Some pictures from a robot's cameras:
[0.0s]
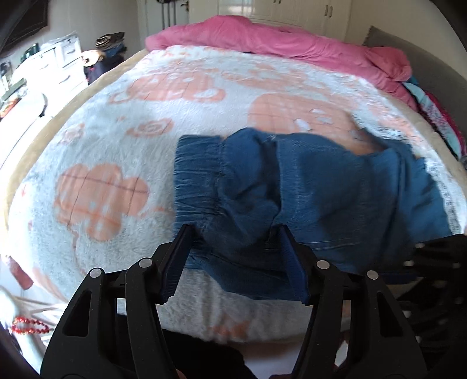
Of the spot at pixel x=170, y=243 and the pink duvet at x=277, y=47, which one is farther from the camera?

the pink duvet at x=277, y=47

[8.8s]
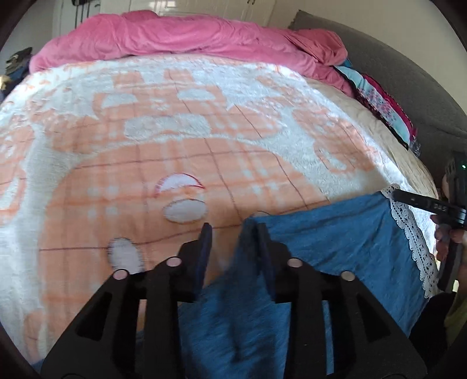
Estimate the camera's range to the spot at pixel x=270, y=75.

approx. 44.6 centimetres

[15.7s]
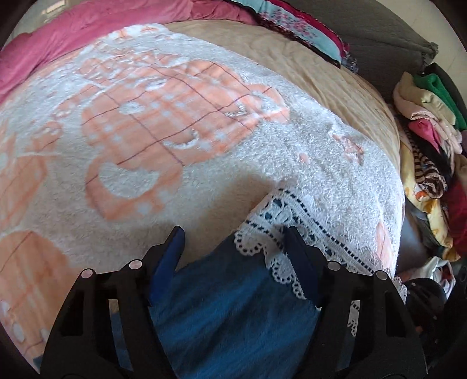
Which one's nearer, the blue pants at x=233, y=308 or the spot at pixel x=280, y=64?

the blue pants at x=233, y=308

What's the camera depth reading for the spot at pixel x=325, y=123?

approx. 22.2 centimetres

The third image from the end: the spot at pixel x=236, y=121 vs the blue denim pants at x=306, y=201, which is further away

the spot at pixel x=236, y=121

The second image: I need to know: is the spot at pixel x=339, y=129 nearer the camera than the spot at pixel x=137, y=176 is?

no

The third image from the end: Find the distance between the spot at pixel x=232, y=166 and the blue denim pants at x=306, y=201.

approx. 5.8 centimetres

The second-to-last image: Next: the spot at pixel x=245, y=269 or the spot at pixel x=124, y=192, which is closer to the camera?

the spot at pixel x=245, y=269

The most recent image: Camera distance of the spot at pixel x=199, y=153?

approx. 14.7 centimetres

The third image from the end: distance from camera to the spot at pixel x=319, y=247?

approx. 11.8 centimetres

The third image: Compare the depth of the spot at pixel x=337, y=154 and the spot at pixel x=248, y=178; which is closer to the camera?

the spot at pixel x=248, y=178

